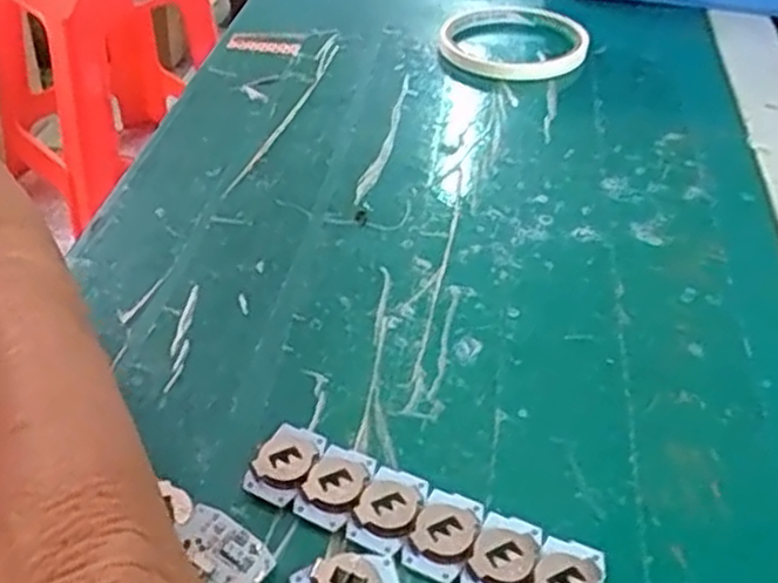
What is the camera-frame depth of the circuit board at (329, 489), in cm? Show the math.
Edges: (353, 450), (313, 524)
Actual span parallel to the image plane ≈ 2.6 cm
Span in the image = √((353 − 313)² + (524 − 450)²) = 84 px
Focal length ≈ 860 px
Depth = focal length × actual span / span in the image = 860 × 2.6 / 84 = 26.6 cm
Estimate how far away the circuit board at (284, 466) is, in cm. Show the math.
Edges: (304, 428), (259, 499)
Actual span parallel to the image plane ≈ 2.7 cm
Span in the image = √((304 − 259)² + (499 − 428)²) = 84 px
Depth = focal length × actual span / span in the image = 860 × 2.7 / 84 = 27.6 cm
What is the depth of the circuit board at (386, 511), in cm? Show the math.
Edges: (407, 472), (368, 550)
Actual span parallel to the image plane ≈ 2.7 cm
Span in the image = √((407 − 368)² + (550 − 472)²) = 87 px
Depth = focal length × actual span / span in the image = 860 × 2.7 / 87 = 26.7 cm
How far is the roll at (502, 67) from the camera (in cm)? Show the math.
Edges: (437, 44), (590, 44)
Actual span parallel to the image plane ≈ 9.3 cm
Span in the image = 590 − 437 = 153 px
Depth = focal length × actual span / span in the image = 860 × 9.3 / 153 = 52.3 cm
